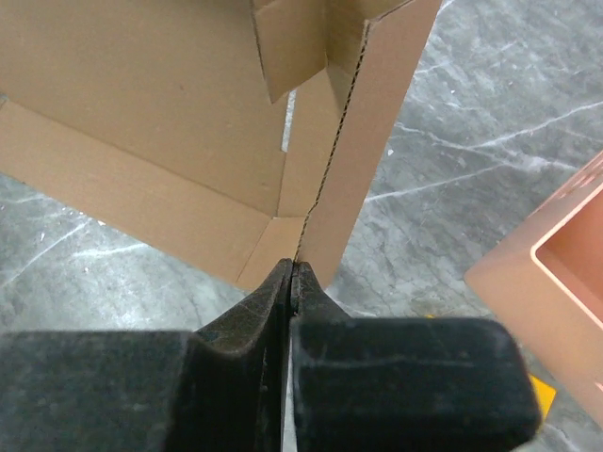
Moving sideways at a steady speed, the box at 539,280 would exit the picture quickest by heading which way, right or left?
right
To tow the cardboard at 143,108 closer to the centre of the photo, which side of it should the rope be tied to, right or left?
right
